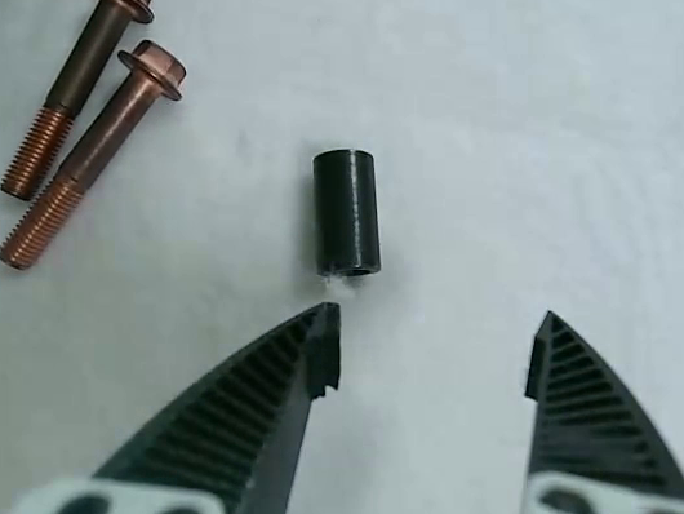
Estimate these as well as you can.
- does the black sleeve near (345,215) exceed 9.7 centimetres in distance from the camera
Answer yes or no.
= yes
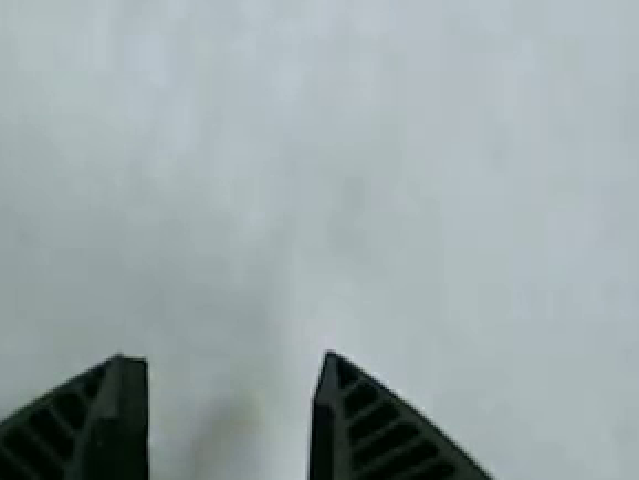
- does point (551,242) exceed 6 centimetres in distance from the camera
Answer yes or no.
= yes
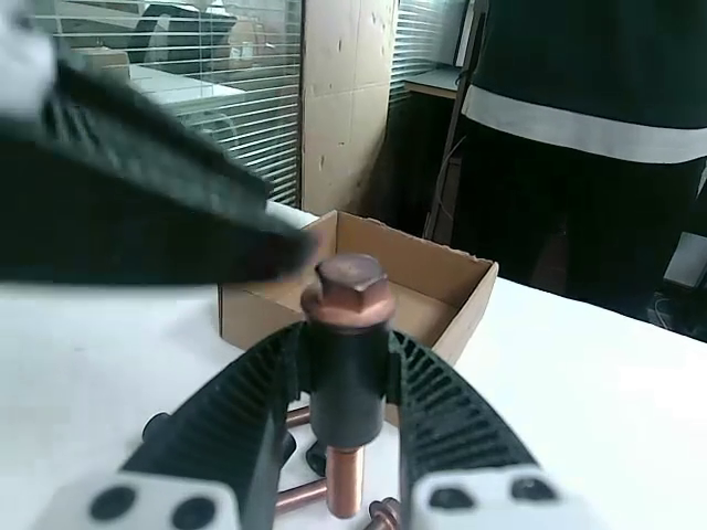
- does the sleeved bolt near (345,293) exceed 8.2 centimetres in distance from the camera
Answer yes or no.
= yes
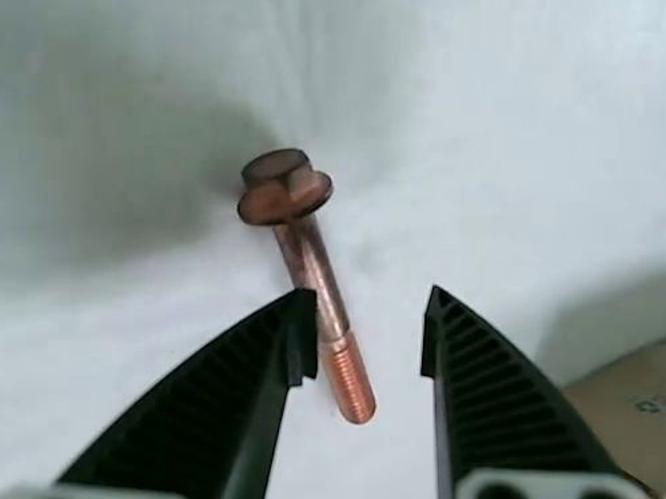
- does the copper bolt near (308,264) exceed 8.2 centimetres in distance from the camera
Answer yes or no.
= yes
